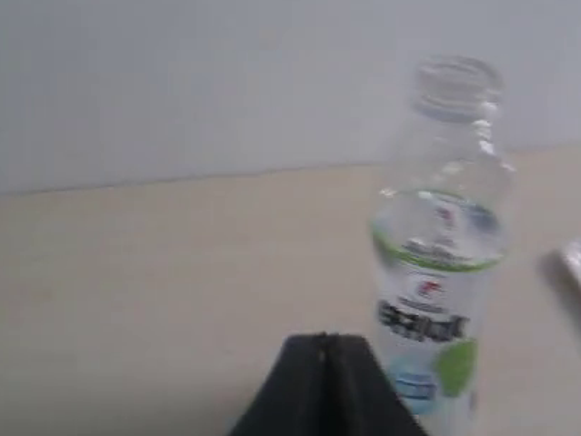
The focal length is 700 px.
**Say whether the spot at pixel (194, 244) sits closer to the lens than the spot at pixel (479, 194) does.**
No.

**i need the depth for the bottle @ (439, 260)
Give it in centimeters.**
32.9

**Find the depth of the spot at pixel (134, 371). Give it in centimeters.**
45.8

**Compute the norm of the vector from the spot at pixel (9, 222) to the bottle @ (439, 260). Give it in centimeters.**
39.8

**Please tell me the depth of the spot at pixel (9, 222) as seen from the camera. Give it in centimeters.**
59.0

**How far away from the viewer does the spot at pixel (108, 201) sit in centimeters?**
62.0

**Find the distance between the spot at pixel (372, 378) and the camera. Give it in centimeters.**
9.5

